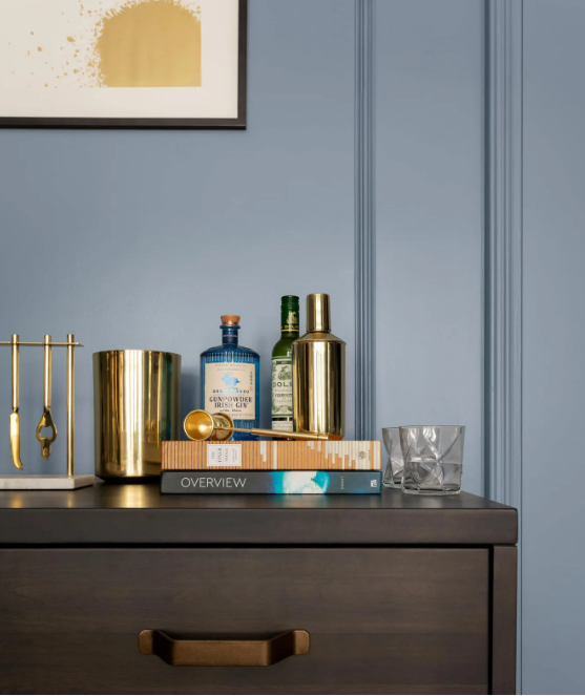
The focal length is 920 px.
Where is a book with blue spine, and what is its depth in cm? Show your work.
Position in the image: (270, 482)
Edges: (161, 482), (381, 482)
Apparent span = 381 − 161 = 220 px
True span ≈ 25.9 cm
Distance = focal length × true span ÷ apparent span = 920 × 25.9 ÷ 220 = 108.3 cm
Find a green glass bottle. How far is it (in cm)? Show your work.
Position in the image: (284, 365)
Edges: (279, 429), (289, 295)
Apparent span = √((289 − 279)² + (429 − 295)²) = 134 px
True span ≈ 18.4 cm
Distance = focal length × true span ÷ apparent span = 920 × 18.4 ÷ 134 = 126.3 cm
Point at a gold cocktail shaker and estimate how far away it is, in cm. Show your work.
Position in the image: (319, 374)
Edges: (317, 293), (320, 431)
Apparent span = √((320 − 317)² + (431 − 293)²) = 138 px
True span ≈ 17.9 cm
Distance = focal length × true span ÷ apparent span = 920 × 17.9 ÷ 138 = 119.3 cm
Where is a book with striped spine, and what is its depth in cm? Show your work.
Position in the image: (273, 455)
Edges: (164, 455), (380, 455)
Apparent span = 380 − 164 = 216 px
True span ≈ 25.6 cm
Distance = focal length × true span ÷ apparent span = 920 × 25.6 ÷ 216 = 109.0 cm
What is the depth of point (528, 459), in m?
1.376
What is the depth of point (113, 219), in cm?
140.1
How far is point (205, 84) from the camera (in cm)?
140.3
